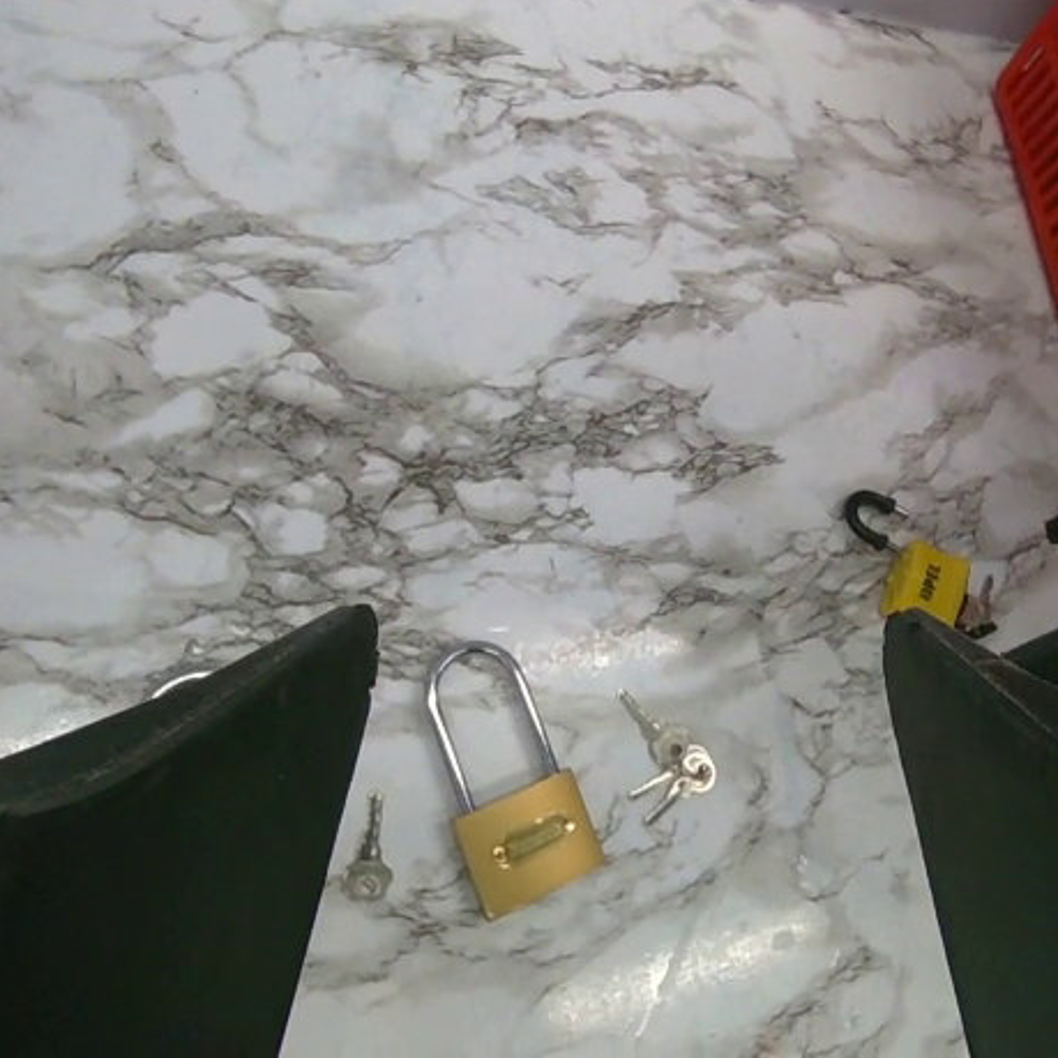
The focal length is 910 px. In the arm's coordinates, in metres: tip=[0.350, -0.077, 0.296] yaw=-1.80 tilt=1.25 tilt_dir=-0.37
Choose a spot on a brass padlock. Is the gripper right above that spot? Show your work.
Brass padlock: pixel (529, 844)
Going straight down, the gripper lands at: (401, 760)
Gap right in the picture ≈ 0.054 m
Gap up in the picture ≈ -0.035 m
Picture right, in the arm's axes = (cos(yaw), sin(yaw)) = (cos(-1.80), sin(-1.80)) = (-0.227, -0.974)
Picture up, in the arm's axes = (-sin(yaw), cos(yaw)) = (0.974, -0.227)
Move = gap right × picture right + gap up × picture up = 0.054 × (-0.227, -0.974) + (-0.035) × (0.974, -0.227) = (-0.046, -0.045) m
Target = tip + move = (0.350, -0.077) + (-0.046, -0.045) = (0.304, -0.122) m
Distance to move = √((-0.046)² + (-0.045)²) = 0.064 m
Lined up (within 0.02 m)? 0.064 ≥ 0.02, so no
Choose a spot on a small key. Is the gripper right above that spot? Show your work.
Small key: pixel (365, 883)
Going straight down, the gripper lands at: (401, 760)
Gap right in the picture ≈ -0.010 m
Gap up in the picture ≈ -0.050 m
Picture right, in the arm's axes = (cos(yaw), sin(yaw)) = (cos(-1.80), sin(-1.80)) = (-0.227, -0.974)
Picture up, in the arm's axes = (-sin(yaw), cos(yaw)) = (0.974, -0.227)
Move = gap right × picture right + gap up × picture up = -0.010 × (-0.227, -0.974) + (-0.050) × (0.974, -0.227) = (-0.046, 0.021) m
Target = tip + move = (0.350, -0.077) + (-0.046, 0.021) = (0.304, -0.056) m
Distance to move = √((-0.046)² + 0.021²) = 0.051 m
Lined up (within 0.02 m)? 0.051 ≥ 0.02, so no
